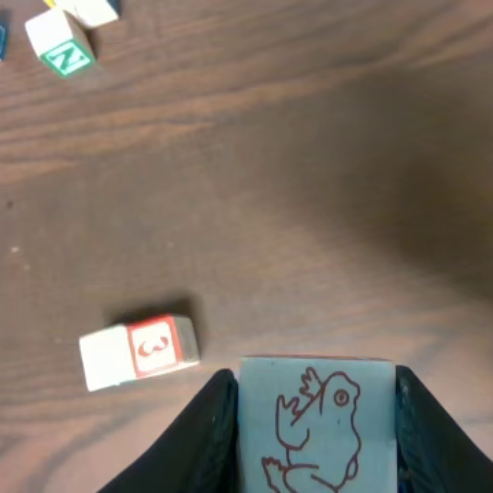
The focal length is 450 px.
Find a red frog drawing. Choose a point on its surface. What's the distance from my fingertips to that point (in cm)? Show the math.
Where the fingertips would meet: pixel (305, 407), depth ≈ 9.5 cm
Red frog drawing: pixel (318, 437), depth ≈ 8.1 cm
Ahead = object depth - fingertip depth = 8.1 - 9.5 = -1.4 cm
Right of the fingertips ≈ 0.2 cm
Down from the fingertips ≈ 0.0 cm
Straight-line distance = sqrt(ahead^2 + right^2 + down^2) = sqrt((-1.4)^2 + 0.2^2 + 0.0^2) = 1.4 cm
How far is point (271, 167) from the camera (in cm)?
30.4
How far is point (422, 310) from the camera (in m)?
0.272
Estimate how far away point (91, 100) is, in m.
0.333
